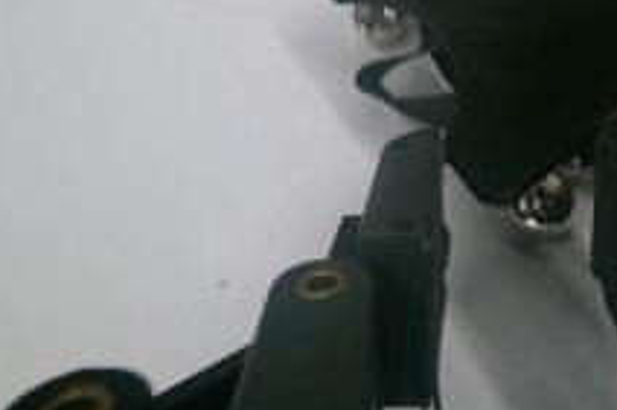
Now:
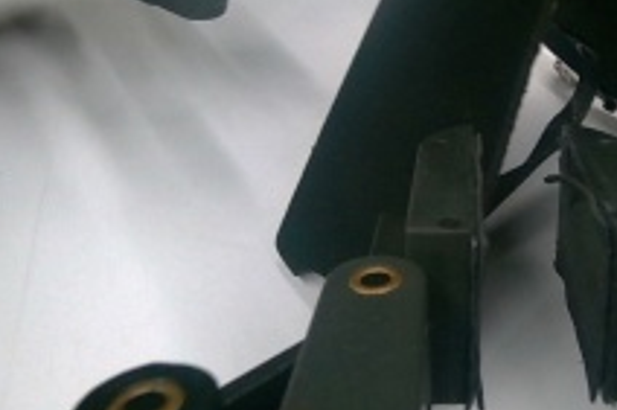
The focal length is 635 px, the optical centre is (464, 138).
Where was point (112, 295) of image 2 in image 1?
[108, 80]
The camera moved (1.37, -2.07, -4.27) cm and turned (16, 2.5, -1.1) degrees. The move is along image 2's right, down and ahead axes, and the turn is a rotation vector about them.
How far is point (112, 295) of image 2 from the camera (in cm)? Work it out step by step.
In image 1: (108, 80)
Lens distortion: small
Corrected for the turn = (108, 80) rotated by (-16, -2.5, 1.1) degrees = (65, 252)
Shift in x = 65 - 112 = -47 px
Pixels from centre = 65 - 464 = -399 px
Depth = (focal length * move right - pixels from centre * move ahead) / shift = (635 * 1.37 - (-399) * (-4.27)) / (-47) = (869.95 - 1703.73) / (-47) = -833.78 / (-47) = 17.7 cm
